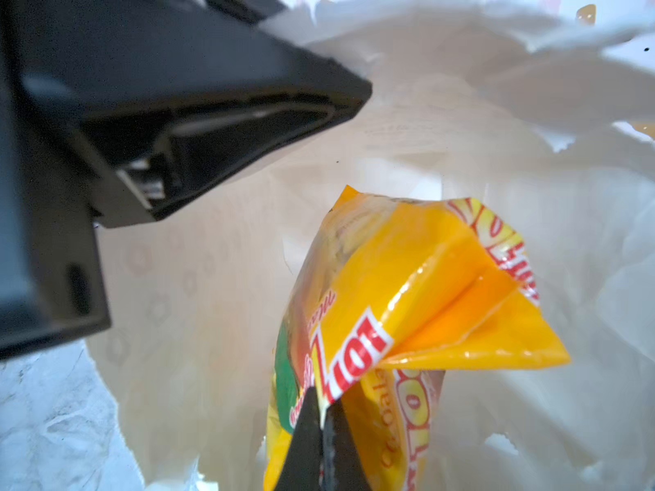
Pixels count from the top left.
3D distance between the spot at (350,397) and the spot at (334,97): 9 cm
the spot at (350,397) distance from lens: 9 cm
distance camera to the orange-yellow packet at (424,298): 7 cm
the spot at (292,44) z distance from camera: 6 cm
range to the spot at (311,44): 7 cm
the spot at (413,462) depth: 9 cm
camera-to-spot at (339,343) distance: 8 cm
